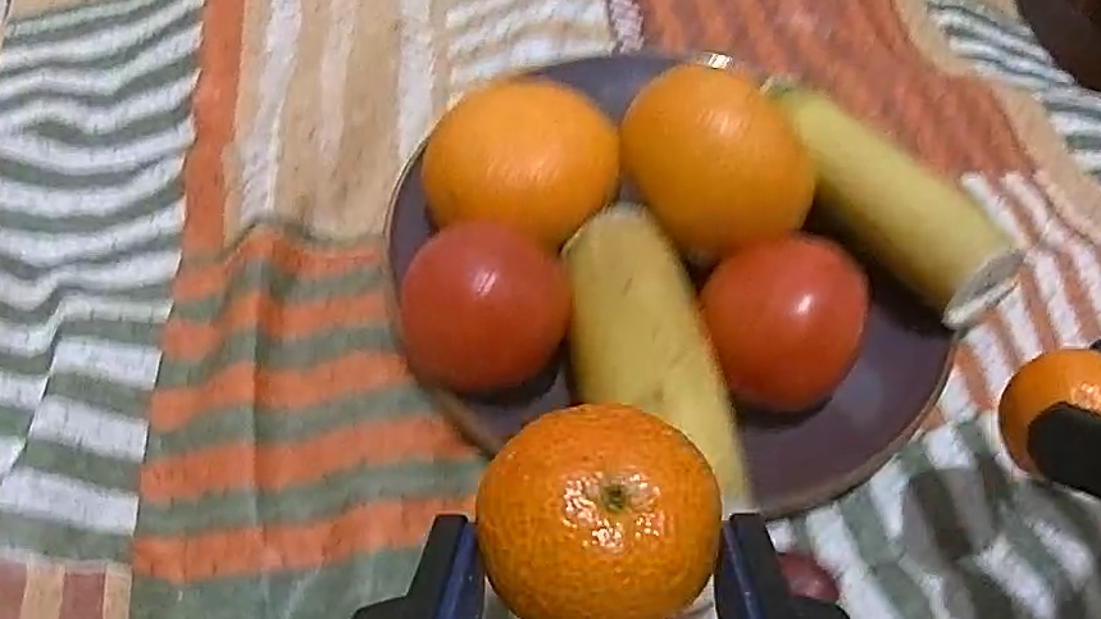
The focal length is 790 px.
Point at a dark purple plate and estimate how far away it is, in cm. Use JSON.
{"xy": [818, 456], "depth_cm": 22.6}
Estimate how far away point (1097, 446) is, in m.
0.14
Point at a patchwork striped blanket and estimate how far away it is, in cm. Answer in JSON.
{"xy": [49, 415], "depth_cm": 19.2}
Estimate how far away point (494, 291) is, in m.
0.20
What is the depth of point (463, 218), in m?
0.23
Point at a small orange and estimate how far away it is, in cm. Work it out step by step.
Pixel: (597, 508)
Opposite edges: (477, 524), (719, 524)
Apparent size = 719 - 477 = 242 px
Actual size: about 3.5 cm
Depth = focal length * actual size / apparent size = 790 * 3.5 / 242 = 11.4 cm
